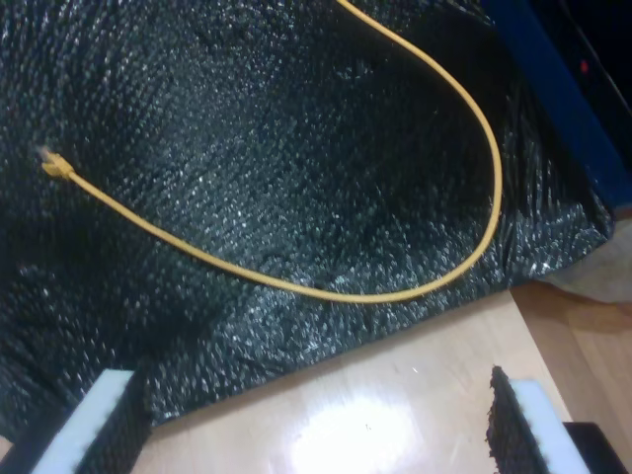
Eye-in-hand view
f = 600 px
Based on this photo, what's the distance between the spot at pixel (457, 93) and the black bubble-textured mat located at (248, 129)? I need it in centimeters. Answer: It's about 20.1 cm.
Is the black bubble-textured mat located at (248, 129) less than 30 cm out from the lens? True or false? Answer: false
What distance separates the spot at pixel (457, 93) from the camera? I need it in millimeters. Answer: Roughly 572 mm.
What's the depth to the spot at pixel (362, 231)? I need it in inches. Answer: 20.1 in, roughly.
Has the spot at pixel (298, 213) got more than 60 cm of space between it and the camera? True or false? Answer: false
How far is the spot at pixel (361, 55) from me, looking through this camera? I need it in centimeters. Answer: I'd estimate 58.3 cm.
